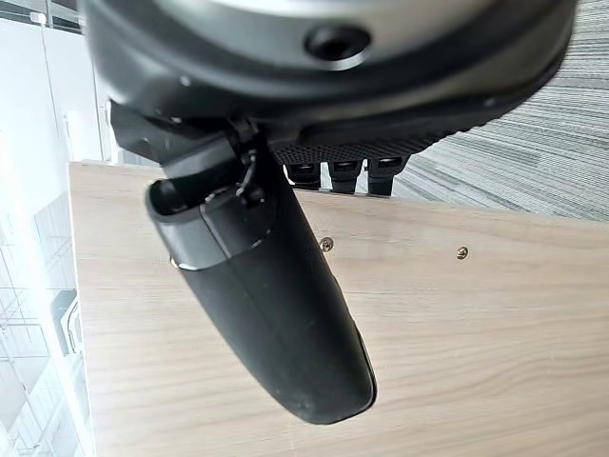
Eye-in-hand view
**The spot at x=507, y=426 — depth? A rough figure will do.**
0.25 m

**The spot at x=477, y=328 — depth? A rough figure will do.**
0.21 m

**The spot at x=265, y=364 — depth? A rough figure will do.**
0.07 m

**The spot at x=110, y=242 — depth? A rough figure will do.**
0.12 m

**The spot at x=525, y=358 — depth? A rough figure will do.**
0.23 m

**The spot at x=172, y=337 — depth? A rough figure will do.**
0.15 m

